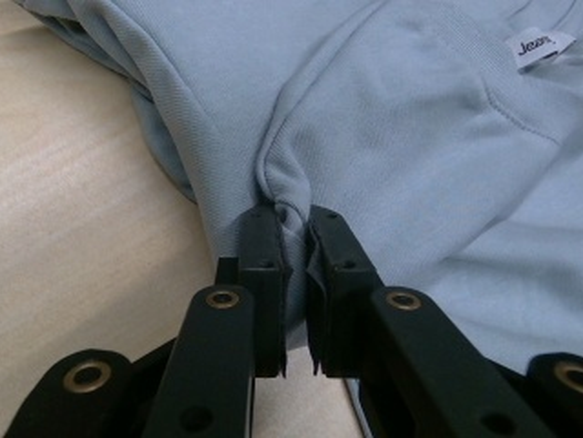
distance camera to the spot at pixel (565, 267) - 14.5 centimetres
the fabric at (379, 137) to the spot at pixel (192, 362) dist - 9.1 centimetres
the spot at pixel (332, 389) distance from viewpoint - 11.1 centimetres
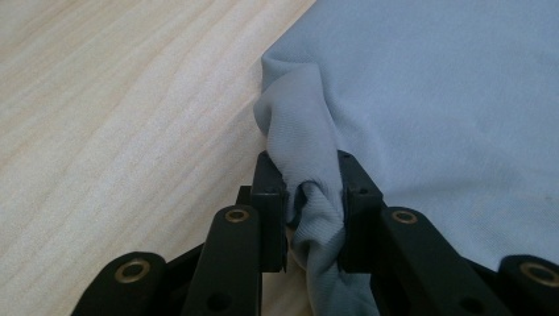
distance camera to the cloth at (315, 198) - 8.1 centimetres
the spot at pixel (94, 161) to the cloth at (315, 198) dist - 9.3 centimetres
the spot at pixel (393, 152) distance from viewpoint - 12.0 centimetres
